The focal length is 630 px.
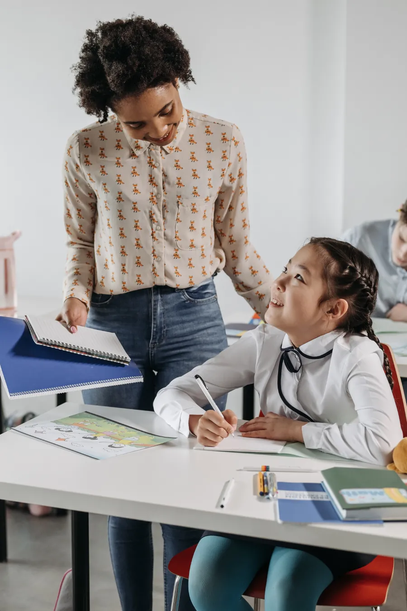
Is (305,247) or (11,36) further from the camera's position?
(11,36)

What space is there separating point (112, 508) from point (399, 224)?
199 cm

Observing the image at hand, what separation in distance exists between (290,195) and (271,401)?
5.45 ft

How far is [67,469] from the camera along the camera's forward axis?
1.14 m

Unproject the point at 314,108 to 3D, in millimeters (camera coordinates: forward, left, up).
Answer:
(2824, -500, 883)

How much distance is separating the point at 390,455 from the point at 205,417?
1.19 ft

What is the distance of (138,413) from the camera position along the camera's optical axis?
4.81 ft

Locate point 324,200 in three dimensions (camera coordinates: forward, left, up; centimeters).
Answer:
(289, -55, 48)

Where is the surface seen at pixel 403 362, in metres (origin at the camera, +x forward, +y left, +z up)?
(1.79, -0.57, -0.16)

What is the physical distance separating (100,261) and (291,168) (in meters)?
1.52

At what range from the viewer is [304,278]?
145 centimetres

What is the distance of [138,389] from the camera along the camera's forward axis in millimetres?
1570

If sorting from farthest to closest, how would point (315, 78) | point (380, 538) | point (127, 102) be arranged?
1. point (315, 78)
2. point (127, 102)
3. point (380, 538)

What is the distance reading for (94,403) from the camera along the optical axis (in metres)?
1.59

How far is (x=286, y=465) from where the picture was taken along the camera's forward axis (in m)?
1.18

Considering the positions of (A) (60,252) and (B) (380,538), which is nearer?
(B) (380,538)

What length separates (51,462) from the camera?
117 cm

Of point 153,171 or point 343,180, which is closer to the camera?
point 153,171

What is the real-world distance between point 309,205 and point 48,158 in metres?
1.34

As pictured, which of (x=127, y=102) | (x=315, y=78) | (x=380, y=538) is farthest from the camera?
(x=315, y=78)

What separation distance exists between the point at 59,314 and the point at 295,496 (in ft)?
2.53

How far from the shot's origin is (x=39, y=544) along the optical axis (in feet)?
7.69

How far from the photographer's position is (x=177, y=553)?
59.2 inches
